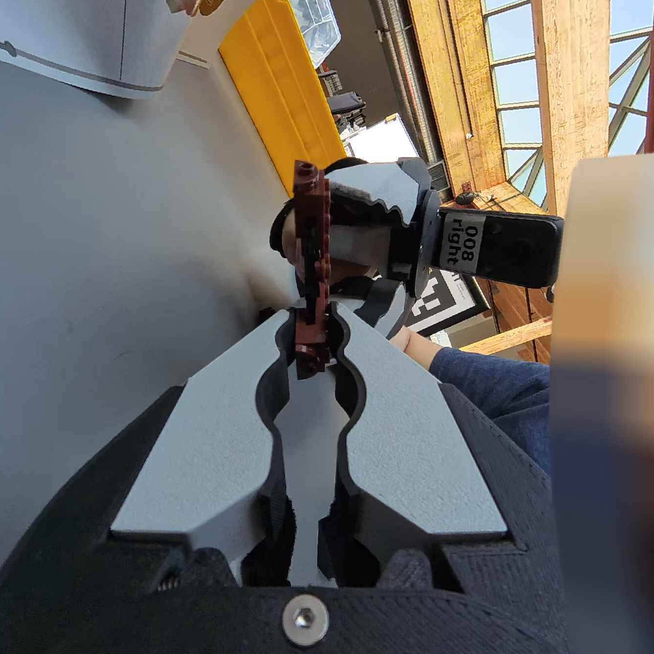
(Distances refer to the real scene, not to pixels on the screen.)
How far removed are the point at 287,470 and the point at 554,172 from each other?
509.7 cm

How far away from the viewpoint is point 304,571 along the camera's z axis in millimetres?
222

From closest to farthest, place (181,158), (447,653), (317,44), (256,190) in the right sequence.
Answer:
(447,653), (181,158), (256,190), (317,44)

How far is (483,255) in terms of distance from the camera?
276 mm

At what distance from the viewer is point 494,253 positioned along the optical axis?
271mm

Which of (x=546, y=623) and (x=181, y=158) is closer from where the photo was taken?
(x=546, y=623)

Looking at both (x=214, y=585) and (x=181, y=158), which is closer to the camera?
(x=214, y=585)

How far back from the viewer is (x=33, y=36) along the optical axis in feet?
0.53

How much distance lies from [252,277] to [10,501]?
0.25m

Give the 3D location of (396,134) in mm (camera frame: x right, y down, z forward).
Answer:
(689, -1906, 4047)

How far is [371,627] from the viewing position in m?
0.05

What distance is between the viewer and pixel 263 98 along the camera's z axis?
54.4 centimetres

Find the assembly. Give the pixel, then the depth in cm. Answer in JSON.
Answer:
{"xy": [311, 251], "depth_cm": 12.9}

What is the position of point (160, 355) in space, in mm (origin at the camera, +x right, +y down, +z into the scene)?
(-73, 12, 170)

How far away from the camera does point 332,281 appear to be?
27.8 cm

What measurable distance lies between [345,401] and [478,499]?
0.05 metres

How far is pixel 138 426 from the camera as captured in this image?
8.2cm

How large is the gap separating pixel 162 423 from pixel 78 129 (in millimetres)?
160
